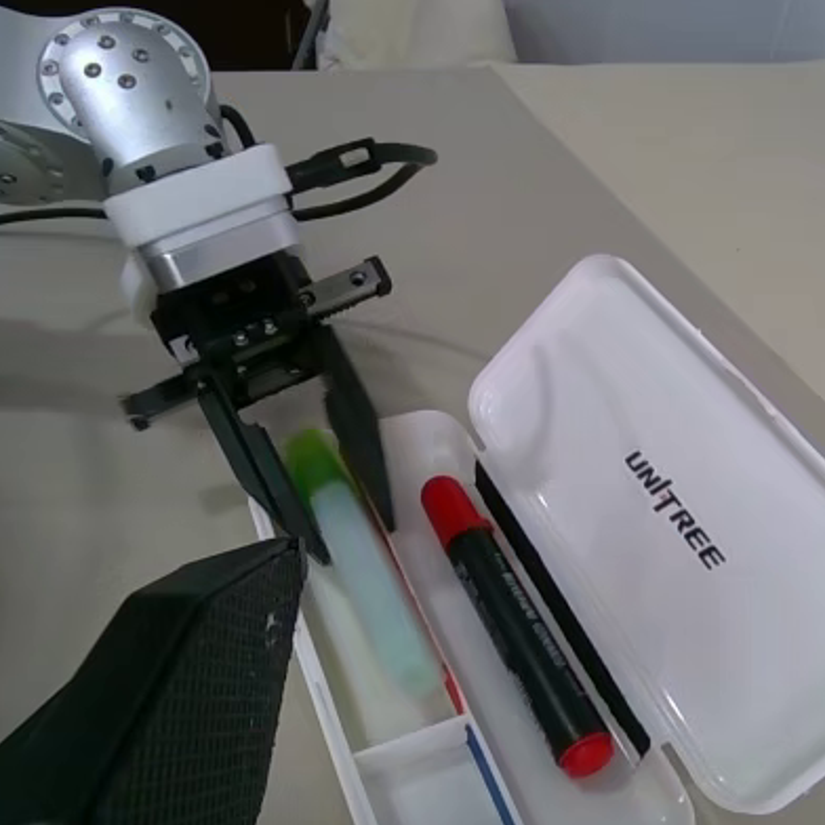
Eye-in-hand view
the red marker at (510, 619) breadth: 0.7 in
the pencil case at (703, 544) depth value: 10.4 in
